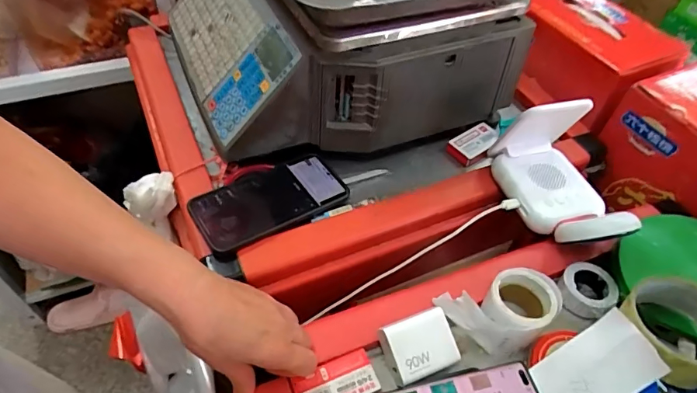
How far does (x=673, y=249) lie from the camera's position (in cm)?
46.1

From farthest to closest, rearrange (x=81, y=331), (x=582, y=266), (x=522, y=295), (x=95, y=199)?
(x=81, y=331) > (x=582, y=266) > (x=522, y=295) > (x=95, y=199)

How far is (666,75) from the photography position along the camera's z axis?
564 mm

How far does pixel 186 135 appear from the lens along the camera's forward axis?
1.866ft

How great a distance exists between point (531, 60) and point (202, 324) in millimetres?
538

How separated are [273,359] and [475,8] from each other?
14.40 inches

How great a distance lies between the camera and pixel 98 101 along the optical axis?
0.754 metres

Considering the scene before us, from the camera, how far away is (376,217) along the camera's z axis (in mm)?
486

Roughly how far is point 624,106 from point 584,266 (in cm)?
23.9

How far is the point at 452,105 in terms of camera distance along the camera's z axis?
529 mm

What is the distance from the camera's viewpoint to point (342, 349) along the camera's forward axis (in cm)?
39.5

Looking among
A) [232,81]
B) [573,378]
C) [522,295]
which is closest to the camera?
[573,378]

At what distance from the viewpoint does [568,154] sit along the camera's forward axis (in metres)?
0.573

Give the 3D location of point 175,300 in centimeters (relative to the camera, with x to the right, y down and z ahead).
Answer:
(-11.5, 7.0, 30.9)

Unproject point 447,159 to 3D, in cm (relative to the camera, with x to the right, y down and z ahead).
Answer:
(12.5, -4.7, 58.6)

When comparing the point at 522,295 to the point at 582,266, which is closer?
the point at 522,295

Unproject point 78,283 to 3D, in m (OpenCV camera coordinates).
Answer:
(-0.679, 0.219, 1.165)

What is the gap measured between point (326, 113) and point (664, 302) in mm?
363

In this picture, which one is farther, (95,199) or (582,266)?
(582,266)

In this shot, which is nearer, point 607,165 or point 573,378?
point 573,378

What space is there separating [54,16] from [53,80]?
147 mm

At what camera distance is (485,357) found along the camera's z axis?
1.361 ft

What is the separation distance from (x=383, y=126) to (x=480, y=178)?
12.3 cm
